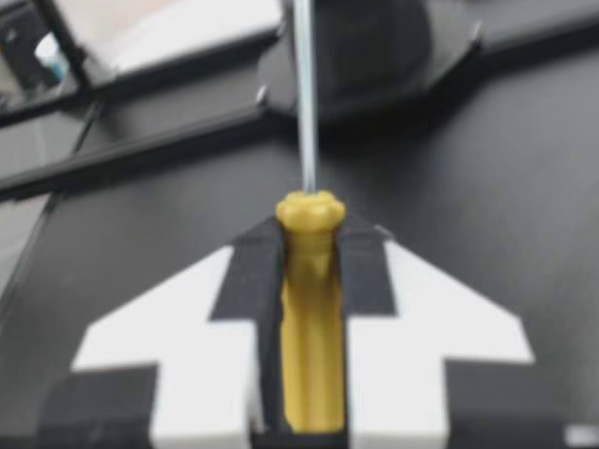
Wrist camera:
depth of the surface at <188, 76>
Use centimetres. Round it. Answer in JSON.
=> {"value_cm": 73}
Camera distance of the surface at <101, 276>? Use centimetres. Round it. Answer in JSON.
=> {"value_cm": 48}
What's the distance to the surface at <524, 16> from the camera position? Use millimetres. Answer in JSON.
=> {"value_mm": 606}
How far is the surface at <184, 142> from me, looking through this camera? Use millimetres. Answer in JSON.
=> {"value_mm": 581}
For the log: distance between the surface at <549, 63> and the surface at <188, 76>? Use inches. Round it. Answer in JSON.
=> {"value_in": 16}
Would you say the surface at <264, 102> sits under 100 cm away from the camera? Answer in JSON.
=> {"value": true}
